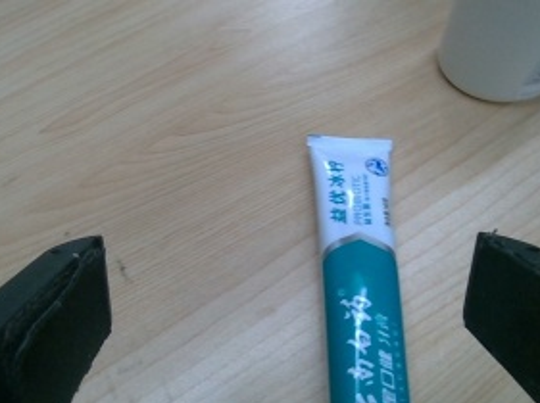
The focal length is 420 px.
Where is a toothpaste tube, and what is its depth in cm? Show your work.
Pixel: (360, 288)
Edge pixels: (324, 300), (401, 294)
Apparent size = √((401 − 324)² + (300 − 294)²) = 77 px
Real size ≈ 3.4 cm
Depth = focal length × real size ÷ apparent size = 420 × 3.4 ÷ 77 = 18.5 cm
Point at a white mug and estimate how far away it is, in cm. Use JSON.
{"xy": [525, 45], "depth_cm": 20.1}
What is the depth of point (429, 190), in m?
0.221
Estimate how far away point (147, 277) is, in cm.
21.7
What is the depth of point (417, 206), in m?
0.217
